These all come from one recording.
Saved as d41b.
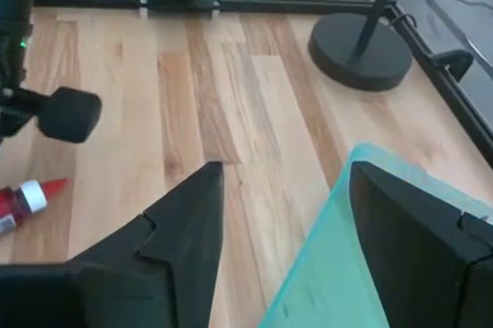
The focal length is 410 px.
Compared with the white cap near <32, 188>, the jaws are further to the right in the image.
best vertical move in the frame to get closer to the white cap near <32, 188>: down
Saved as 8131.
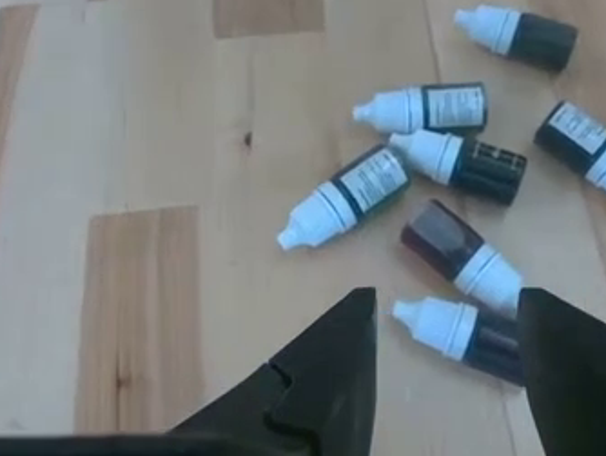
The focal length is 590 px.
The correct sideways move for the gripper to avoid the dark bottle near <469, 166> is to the left.
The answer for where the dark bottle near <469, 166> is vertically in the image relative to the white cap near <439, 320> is up.
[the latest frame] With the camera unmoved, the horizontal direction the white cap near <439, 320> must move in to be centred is left.
